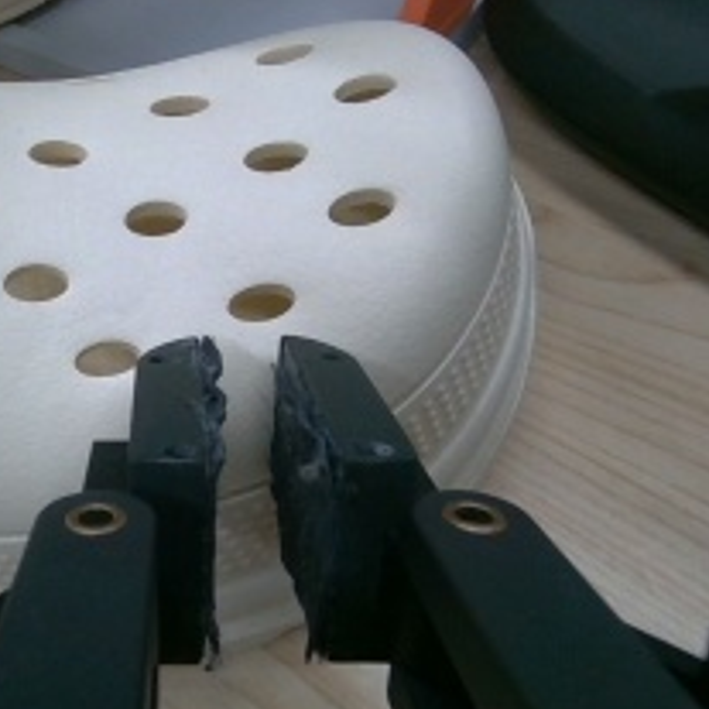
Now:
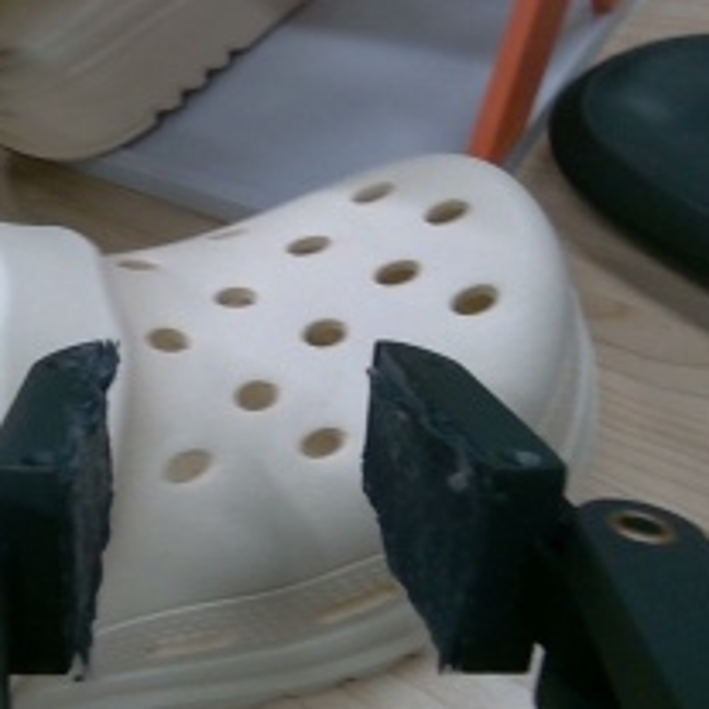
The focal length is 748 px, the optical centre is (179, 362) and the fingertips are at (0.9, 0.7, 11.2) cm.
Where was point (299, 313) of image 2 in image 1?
[132, 188]
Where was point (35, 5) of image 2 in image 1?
out of view
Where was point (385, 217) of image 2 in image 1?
[287, 85]
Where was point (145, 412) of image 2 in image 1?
out of view
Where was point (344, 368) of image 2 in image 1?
[164, 269]
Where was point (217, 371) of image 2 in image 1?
out of view
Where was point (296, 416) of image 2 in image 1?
[80, 318]
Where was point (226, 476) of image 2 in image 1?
out of view
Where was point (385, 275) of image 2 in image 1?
[261, 158]
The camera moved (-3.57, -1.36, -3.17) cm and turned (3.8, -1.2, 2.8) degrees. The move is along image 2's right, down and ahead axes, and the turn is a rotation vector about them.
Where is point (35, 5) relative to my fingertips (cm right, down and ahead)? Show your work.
In image 1: out of view, so can't triangulate
Depth by eye ≈ 31.5 cm
Right of the camera ≈ -6.1 cm
Down from the camera ≈ -15.2 cm
Offset = (right, down, depth) - fingertips = (-6.1, -15.2, 31.5) - (0.9, 0.7, 11.2) = (-7.0, -15.9, 20.3) cm
Between the fingers? no
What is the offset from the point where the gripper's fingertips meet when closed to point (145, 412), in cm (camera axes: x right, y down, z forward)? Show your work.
In image 1: out of view, so can't triangulate
Depth by eye ≈ 14.4 cm
Right of the camera = (x - centre x) · depth / focal length = (145 - 179) · 14.4 / 748 = -0.7 cm
Down from the camera = (y - centre y) · depth / focal length = (412 - 362) · 14.4 / 748 = 1.0 cm
Offset = (right, down, depth) - fingertips = (-0.7, 1.0, 14.4) - (0.9, 0.7, 11.2) = (-1.6, 0.3, 3.2) cm
Between the fingers? no
